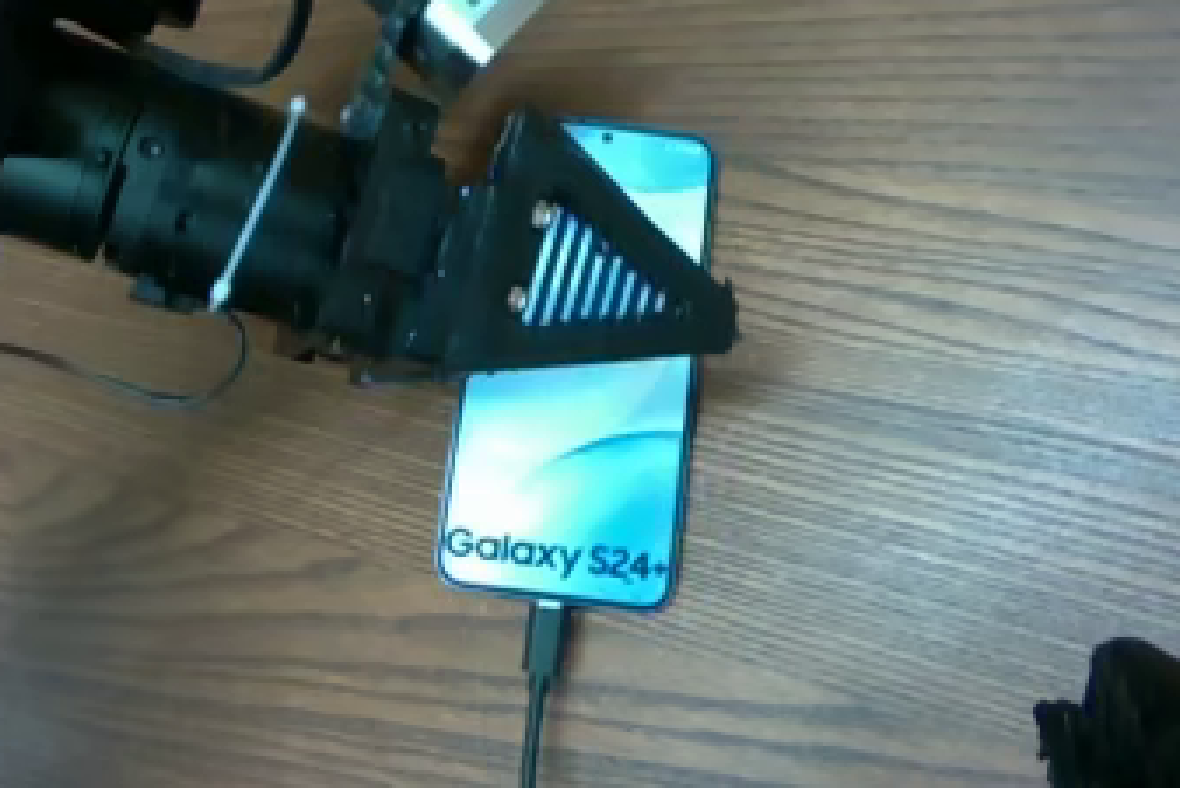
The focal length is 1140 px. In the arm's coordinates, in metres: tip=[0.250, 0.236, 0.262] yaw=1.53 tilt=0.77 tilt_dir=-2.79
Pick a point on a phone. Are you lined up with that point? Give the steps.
Phone: at (568, 439)
Where the gripper would land if it went straight down: (849, 620)
Offset right in the picture ≈ -0.083 m
Offset up in the picture ≈ 0.056 m
Picture right, in the arm's axes = (cos(yaw), sin(yaw)) = (cos(1.53), sin(1.53)) = (0.041, 0.999)
Picture up, in the arm's axes = (-sin(yaw), cos(yaw)) = (-0.999, 0.041)
Move = offset right * picture right + offset up * picture up = -0.083 * (0.041, 0.999) + 0.056 * (-0.999, 0.041) = (-0.059, -0.081) m
Target = tip + move = (0.250, 0.236) + (-0.059, -0.081) = (0.191, 0.155) m
Distance to move = sqrt((-0.059)^2 + (-0.081)^2) = 0.100 m
Lined up (within 0.02 m)? 0.100 >= 0.02, so no
